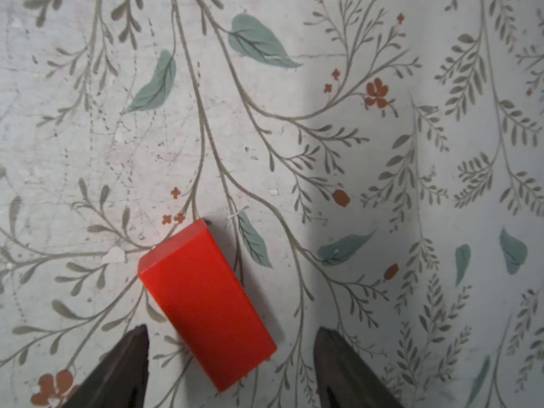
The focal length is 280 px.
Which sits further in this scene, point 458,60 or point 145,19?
point 458,60

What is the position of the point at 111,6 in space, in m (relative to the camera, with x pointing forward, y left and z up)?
(0.089, 0.057, 0.065)

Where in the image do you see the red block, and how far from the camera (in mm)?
(204, 303), 107 mm

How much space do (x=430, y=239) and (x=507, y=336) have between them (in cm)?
9.6

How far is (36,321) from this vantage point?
3.93 inches

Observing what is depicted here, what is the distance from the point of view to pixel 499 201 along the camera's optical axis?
17.9 centimetres

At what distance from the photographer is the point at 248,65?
111 mm

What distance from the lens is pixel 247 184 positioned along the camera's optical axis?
121mm

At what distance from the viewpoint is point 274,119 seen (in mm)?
119

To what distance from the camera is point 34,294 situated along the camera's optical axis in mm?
98

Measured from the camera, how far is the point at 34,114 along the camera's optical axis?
8.6 centimetres

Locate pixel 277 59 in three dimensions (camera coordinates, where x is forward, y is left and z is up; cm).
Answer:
(11.4, -0.1, 5.6)

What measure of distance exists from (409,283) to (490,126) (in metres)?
0.090

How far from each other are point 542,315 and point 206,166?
9.41 inches

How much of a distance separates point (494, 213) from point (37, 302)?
231mm

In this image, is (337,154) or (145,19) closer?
(145,19)

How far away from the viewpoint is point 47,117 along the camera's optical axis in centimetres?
8.8

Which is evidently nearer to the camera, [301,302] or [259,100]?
[259,100]
